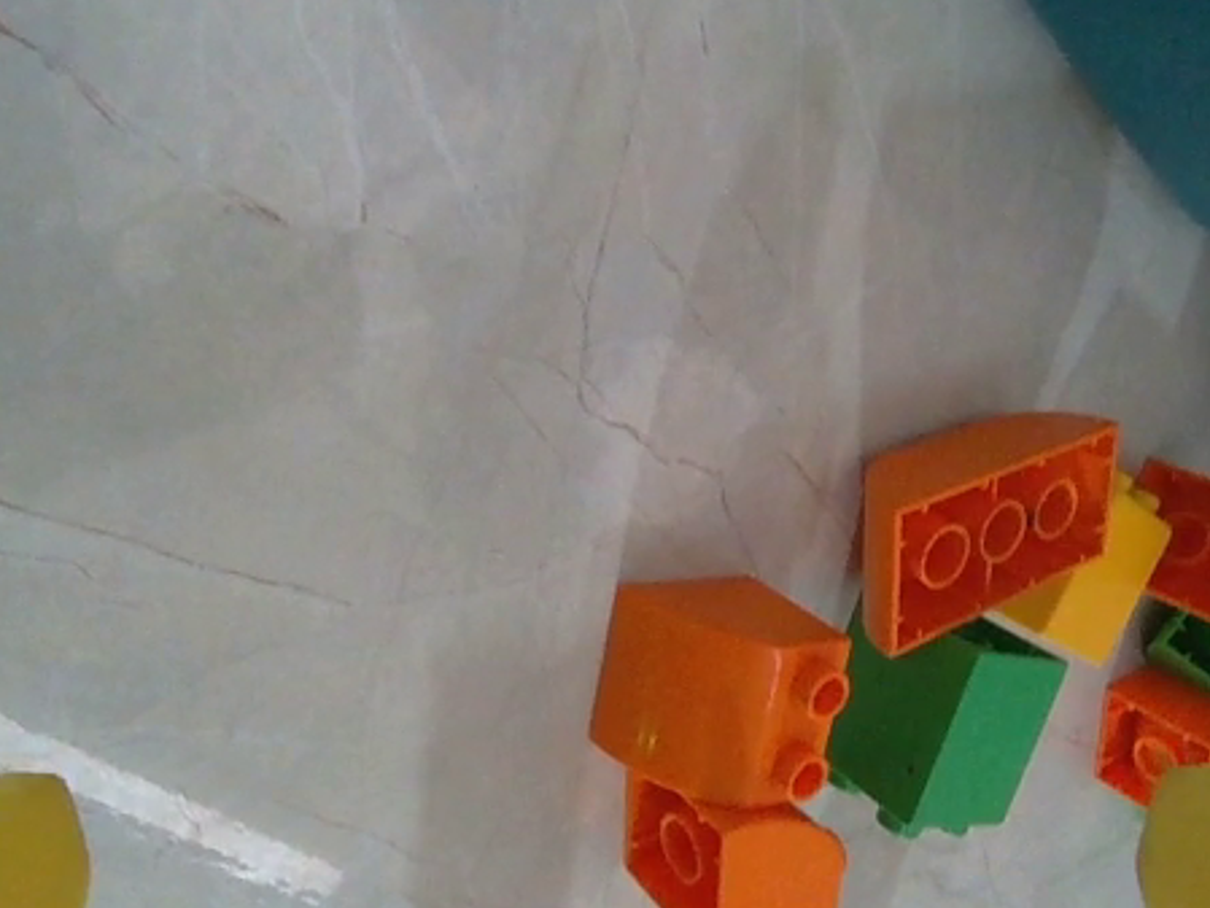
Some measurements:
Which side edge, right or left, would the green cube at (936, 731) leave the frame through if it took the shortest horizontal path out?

right

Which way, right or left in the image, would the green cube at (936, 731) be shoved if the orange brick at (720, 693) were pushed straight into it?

right

